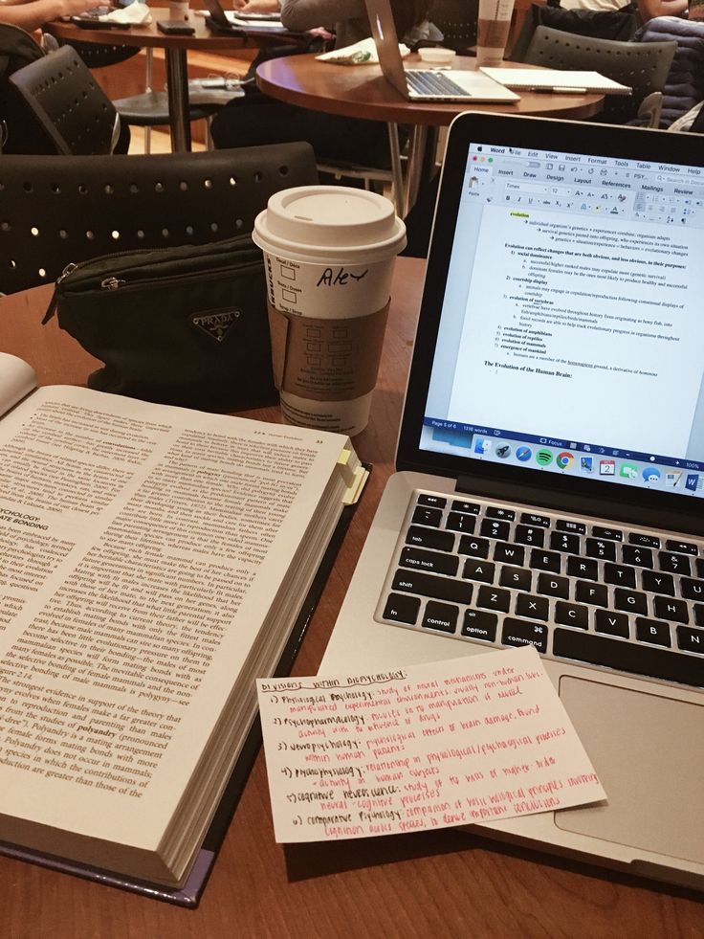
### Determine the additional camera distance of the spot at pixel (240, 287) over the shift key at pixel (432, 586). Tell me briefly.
Approximately 11.5 cm.

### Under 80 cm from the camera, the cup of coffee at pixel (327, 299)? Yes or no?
Yes.

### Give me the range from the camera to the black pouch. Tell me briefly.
Estimated at 60.7 cm.

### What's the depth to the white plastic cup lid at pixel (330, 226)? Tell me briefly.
Close to 55.3 cm.

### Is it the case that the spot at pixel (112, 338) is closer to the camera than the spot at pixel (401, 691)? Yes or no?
No.

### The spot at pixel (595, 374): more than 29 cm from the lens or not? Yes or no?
Yes.

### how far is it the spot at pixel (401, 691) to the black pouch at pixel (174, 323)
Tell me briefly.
Somewhere around 28.2 cm.

